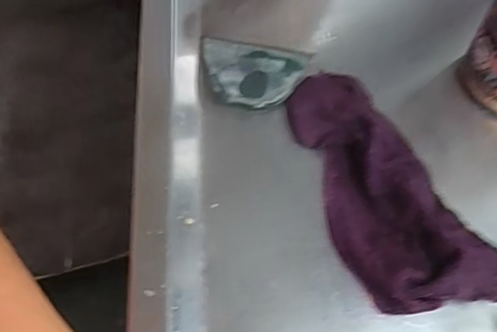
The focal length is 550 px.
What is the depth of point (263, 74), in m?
0.399
